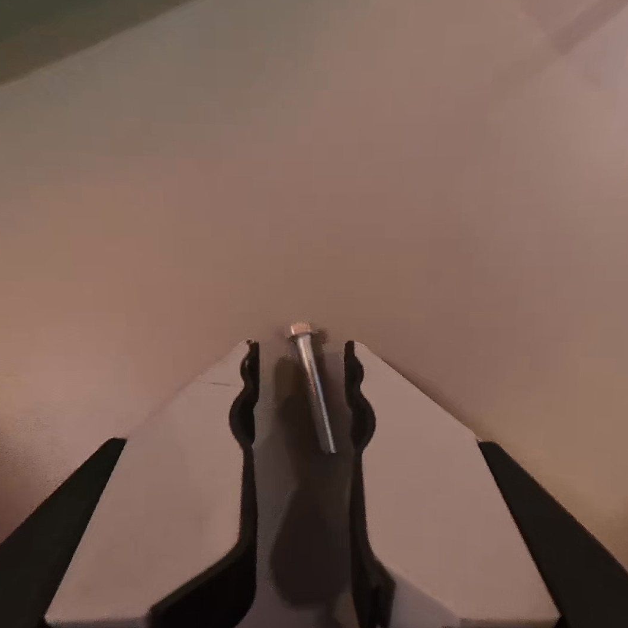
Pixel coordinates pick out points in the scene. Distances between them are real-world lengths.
The distance from pixel (624,481) to pixel (579,242) is 3.4 in.
In this image, the depth of the silver bolt at (313,386) is roughly 6.1 in.
In the real scene, the silver bolt at (313,386) and pixel (517,235) are separated by 3.7 in, point to point.
As for pixel (517,235) and pixel (417,15), the farther away is pixel (417,15).
Pixel (196,293) is at a depth of 6.9 in.
Pixel (261,617) lies at roughly 5.3 in from the camera.
The straight-line distance between pixel (417,15) and pixel (196,293) is 5.8 in.
The distance from pixel (606,350) to pixel (261,617) is 5.7 in.
